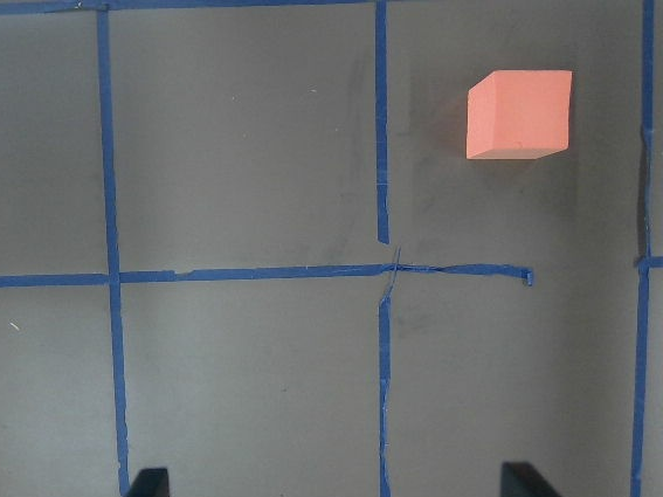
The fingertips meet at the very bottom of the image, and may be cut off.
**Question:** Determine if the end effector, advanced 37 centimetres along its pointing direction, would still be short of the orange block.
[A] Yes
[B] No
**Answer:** [B] No

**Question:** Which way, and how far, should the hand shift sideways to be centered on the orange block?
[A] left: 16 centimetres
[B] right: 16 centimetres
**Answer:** [B] right: 16 centimetres

